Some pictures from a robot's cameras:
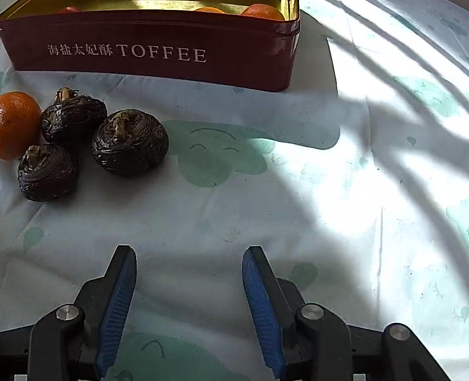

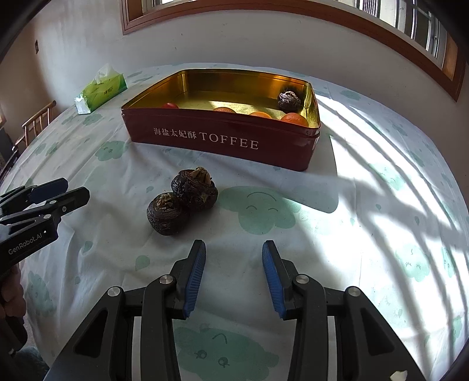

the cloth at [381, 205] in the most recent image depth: 15 cm
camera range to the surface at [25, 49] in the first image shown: 18 cm
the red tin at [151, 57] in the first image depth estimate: 18 cm
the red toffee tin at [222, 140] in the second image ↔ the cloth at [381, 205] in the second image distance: 19 cm
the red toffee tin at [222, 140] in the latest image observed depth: 17 cm
